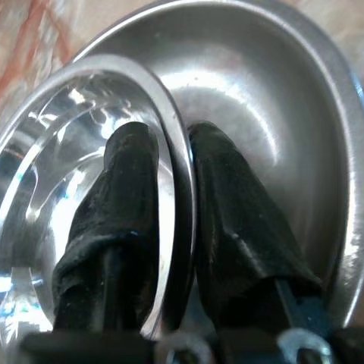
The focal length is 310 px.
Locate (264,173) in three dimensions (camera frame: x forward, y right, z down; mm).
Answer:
(121, 32, -3)

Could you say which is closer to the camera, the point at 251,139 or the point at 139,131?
the point at 139,131

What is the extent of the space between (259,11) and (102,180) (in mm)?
86

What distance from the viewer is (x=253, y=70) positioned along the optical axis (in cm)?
12.9

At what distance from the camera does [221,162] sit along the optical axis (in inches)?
2.78

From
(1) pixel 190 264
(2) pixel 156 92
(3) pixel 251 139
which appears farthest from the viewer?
(3) pixel 251 139

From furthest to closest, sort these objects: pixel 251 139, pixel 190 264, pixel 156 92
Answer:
1. pixel 251 139
2. pixel 156 92
3. pixel 190 264

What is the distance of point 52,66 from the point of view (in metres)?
0.27

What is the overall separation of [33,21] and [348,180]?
0.39 metres

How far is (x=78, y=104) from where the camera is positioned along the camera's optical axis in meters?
0.15

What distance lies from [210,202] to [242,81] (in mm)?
87

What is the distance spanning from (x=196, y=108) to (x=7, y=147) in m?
0.10

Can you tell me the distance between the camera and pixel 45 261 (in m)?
0.16

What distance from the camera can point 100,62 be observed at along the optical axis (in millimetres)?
121

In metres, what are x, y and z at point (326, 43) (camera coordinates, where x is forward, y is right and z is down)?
(0.099, 0.045, -0.044)

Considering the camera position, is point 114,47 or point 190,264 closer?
point 190,264

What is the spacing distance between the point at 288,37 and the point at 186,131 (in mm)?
54

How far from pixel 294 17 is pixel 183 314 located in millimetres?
100

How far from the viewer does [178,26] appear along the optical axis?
0.14 meters

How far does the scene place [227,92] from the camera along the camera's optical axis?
14.1 cm

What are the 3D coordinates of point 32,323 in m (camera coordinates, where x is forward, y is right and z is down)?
(0.144, -0.073, 0.069)

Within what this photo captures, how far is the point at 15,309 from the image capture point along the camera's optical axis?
150 millimetres
